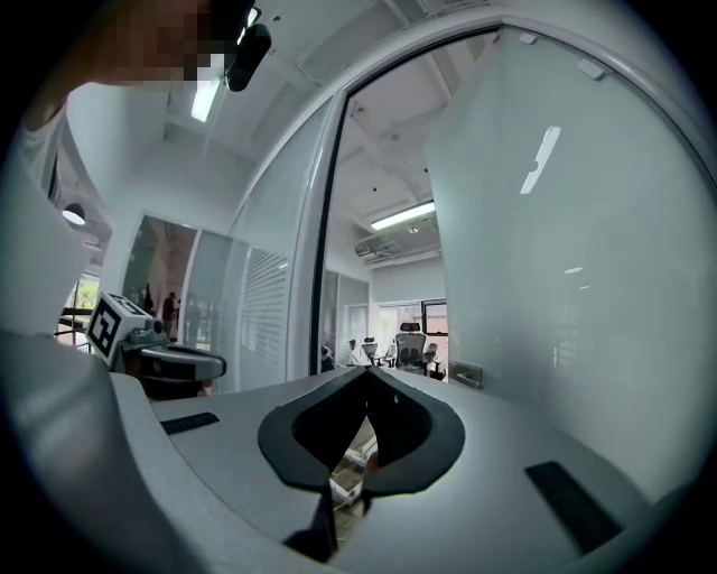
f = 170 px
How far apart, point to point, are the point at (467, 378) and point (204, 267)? Estimated: 2.86 meters.
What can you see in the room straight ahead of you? Office chairs, a ceiling light, a window
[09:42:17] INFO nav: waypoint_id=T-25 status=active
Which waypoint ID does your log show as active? The active waypoint ID is T-25.
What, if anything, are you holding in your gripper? Nothing
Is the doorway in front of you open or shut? Open
